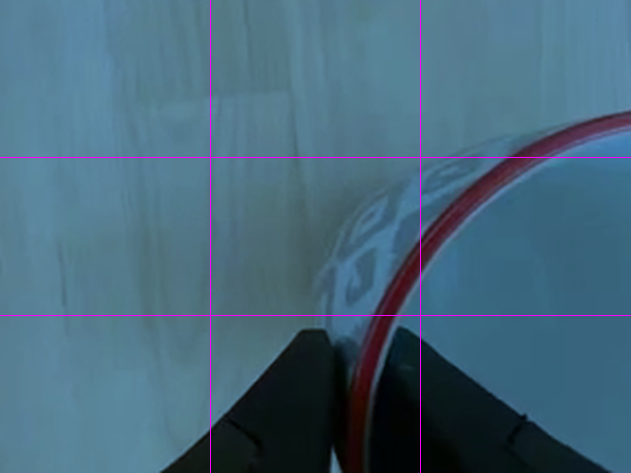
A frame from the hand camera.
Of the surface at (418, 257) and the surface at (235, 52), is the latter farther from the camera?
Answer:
Yep
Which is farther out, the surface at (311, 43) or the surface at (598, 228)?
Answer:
The surface at (311, 43)
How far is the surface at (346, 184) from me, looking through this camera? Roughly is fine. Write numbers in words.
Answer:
Twenty centimetres
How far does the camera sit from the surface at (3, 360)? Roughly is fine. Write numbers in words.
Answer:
Nineteen centimetres
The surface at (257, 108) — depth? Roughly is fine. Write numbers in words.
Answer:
Nineteen centimetres
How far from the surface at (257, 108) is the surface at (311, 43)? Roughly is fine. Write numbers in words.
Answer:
Two centimetres
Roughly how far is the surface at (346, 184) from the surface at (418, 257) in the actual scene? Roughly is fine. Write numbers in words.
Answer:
Ten centimetres
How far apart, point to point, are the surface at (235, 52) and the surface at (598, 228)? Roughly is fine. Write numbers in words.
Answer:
Ten centimetres
